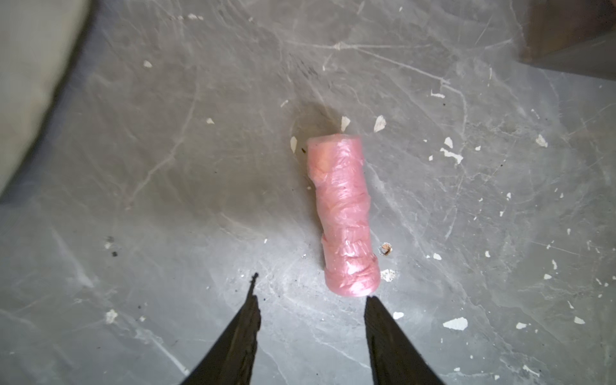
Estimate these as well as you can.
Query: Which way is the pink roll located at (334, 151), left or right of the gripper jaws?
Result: Right
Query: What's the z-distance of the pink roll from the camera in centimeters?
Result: 13.1 cm
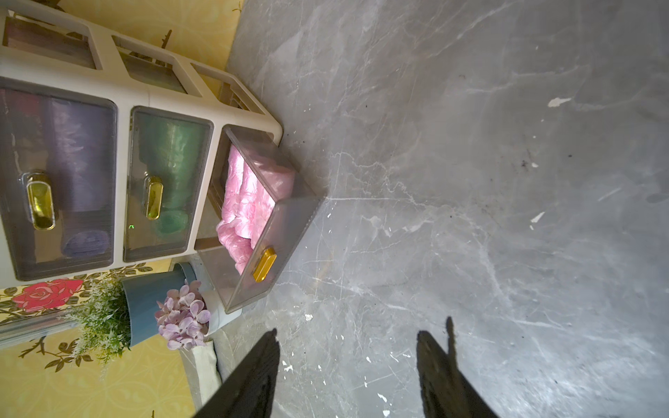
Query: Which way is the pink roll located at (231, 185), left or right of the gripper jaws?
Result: Left
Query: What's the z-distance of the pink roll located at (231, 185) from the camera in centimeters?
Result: 31.3 cm
